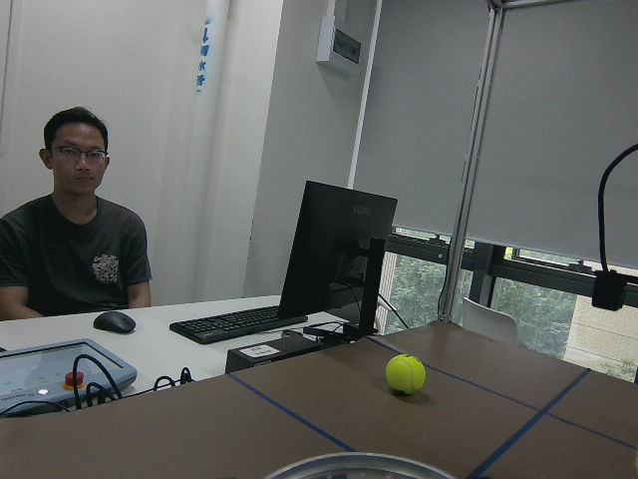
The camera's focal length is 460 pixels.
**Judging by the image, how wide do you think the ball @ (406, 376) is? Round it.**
7 centimeters

